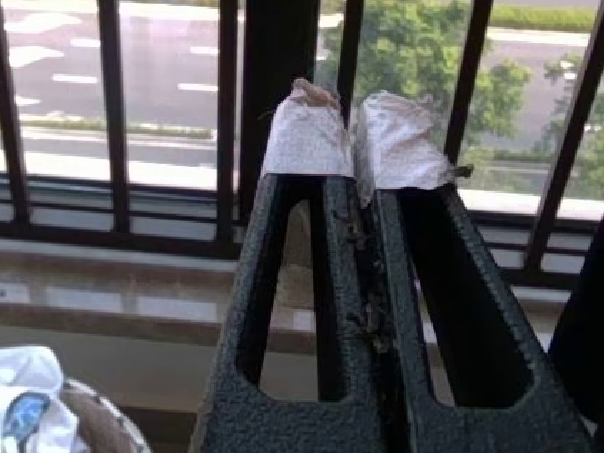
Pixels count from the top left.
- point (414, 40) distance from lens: 0.99m.
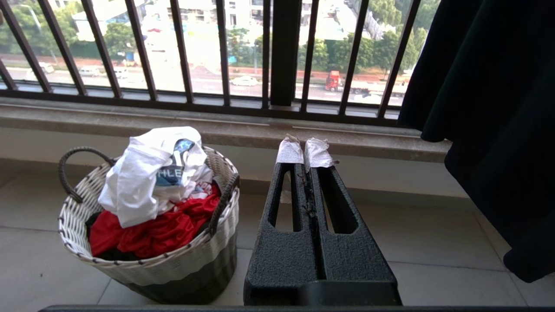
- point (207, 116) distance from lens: 0.97m.
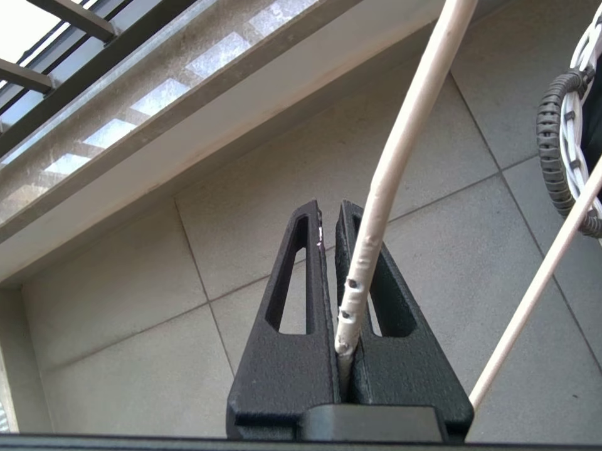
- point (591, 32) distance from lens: 0.33m.
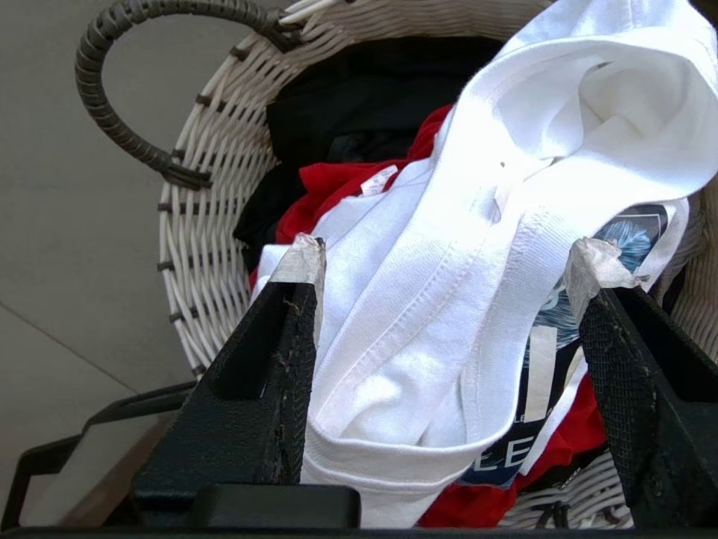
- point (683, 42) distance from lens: 0.15m.
